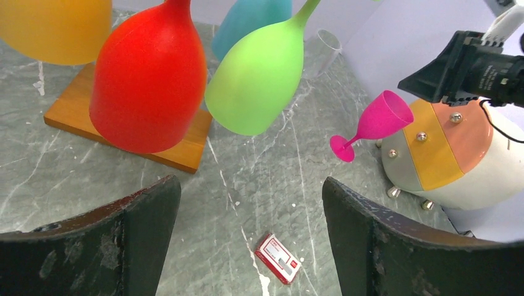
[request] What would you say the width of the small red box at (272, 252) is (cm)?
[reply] Around 4.0 cm.
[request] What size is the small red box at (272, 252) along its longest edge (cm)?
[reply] Around 7.2 cm.
